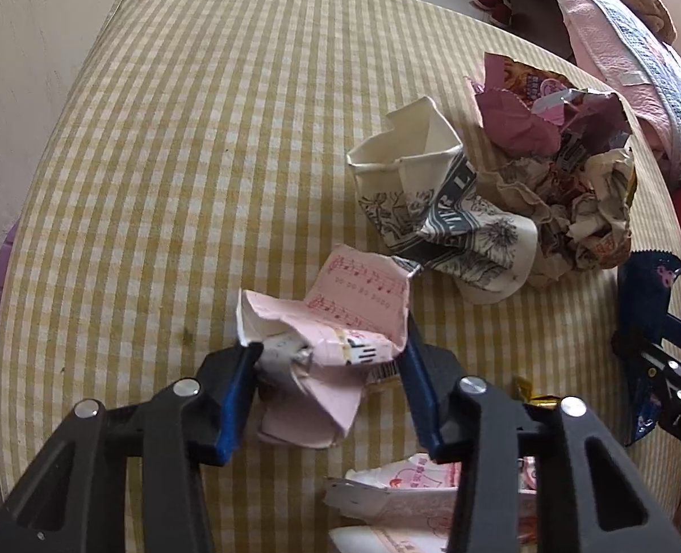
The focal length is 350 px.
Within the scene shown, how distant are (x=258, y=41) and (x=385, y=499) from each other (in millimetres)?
233

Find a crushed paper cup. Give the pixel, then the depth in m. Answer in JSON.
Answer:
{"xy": [425, 194], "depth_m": 0.120}

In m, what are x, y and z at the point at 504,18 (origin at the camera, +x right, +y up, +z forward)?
(0.716, 1.059, 1.055)

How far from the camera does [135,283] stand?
0.399ft

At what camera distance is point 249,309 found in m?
0.109

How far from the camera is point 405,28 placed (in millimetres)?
208

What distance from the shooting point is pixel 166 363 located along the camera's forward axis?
11.7 centimetres

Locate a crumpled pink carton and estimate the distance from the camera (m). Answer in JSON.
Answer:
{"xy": [334, 325], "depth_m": 0.111}

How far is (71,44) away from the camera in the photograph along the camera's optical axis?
0.285 meters

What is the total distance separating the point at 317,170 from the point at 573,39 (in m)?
0.769

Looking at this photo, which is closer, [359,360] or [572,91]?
[359,360]

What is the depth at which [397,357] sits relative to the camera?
10.7 cm

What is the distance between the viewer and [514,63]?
15.4 cm

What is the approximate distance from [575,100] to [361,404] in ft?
0.559

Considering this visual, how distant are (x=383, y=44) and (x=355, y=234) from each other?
143 mm

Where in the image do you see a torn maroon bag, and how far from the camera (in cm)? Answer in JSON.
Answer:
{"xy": [533, 114], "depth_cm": 13.6}

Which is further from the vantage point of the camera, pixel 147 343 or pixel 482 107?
pixel 482 107

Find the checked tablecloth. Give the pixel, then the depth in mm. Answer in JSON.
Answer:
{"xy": [220, 114], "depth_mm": 150}

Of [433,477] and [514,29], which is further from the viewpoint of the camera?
[514,29]

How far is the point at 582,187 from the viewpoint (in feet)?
0.507

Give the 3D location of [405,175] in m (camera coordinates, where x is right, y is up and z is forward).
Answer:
(0.023, 0.036, 0.119)
